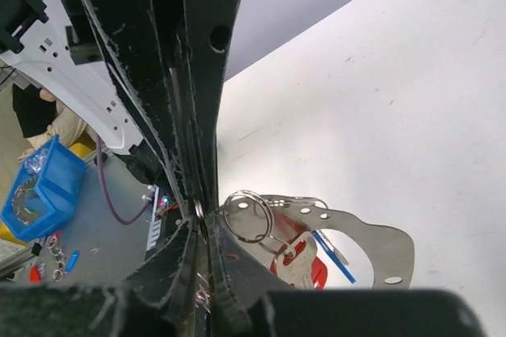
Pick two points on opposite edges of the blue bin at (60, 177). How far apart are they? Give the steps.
Real span ≈ 24.4 cm
Opposite edges: (9, 227), (79, 158)
Span in pixels = √((79 - 9)² + (227 - 158)²) = 98 px
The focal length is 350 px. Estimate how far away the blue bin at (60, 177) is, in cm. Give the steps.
Distance = focal length · real span / span in pixels = 350 · 24.4 / 98 = 87.1 cm
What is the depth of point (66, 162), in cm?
91.0
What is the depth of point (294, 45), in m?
0.66
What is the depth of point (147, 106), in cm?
13.0
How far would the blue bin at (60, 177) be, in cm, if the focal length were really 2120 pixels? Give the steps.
Distance = focal length · real span / span in pixels = 2120 · 24.4 / 98 = 527.8 cm
